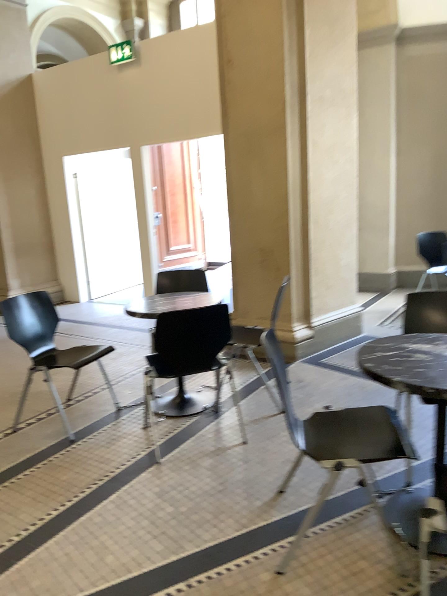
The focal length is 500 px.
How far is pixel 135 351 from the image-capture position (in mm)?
4512

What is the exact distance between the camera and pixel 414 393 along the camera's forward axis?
1744 millimetres

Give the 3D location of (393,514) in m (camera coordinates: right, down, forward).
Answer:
(0.71, 0.92, 2.10)

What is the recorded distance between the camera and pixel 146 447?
2.81 metres

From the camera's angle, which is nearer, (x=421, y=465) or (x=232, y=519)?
(x=232, y=519)

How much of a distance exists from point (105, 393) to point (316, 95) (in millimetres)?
2836

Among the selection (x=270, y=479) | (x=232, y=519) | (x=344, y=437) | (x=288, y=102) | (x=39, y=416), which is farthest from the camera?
(x=288, y=102)

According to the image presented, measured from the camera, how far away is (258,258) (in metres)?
4.20

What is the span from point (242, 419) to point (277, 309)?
1322mm

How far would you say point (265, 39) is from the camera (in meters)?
3.77

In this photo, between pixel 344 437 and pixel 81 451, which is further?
pixel 81 451

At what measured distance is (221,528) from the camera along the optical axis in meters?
2.09

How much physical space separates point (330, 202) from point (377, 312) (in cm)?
137

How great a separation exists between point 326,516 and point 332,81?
11.1 ft

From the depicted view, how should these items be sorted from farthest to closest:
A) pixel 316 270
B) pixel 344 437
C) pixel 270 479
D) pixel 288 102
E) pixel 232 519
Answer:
pixel 316 270 → pixel 288 102 → pixel 270 479 → pixel 232 519 → pixel 344 437

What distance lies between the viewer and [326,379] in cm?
367

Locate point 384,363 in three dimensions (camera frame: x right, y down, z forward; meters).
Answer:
(0.60, 0.25, 1.87)

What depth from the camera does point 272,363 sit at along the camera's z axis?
72.5 inches

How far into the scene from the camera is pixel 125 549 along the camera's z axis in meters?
2.00

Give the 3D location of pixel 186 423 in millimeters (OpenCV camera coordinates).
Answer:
(-235, 787, 3064)

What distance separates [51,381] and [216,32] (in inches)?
122

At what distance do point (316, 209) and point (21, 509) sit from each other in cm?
303
